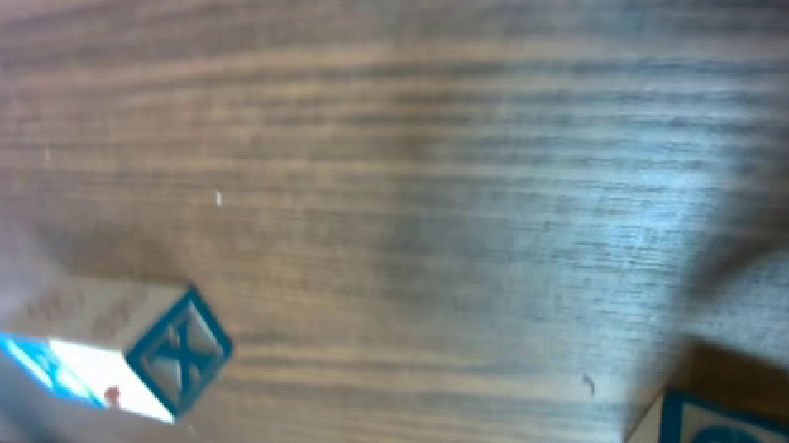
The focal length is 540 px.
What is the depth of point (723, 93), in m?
0.074
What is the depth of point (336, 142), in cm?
10.4
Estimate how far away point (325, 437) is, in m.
0.201
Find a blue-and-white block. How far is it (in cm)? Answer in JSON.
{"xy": [118, 341], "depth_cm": 14.5}
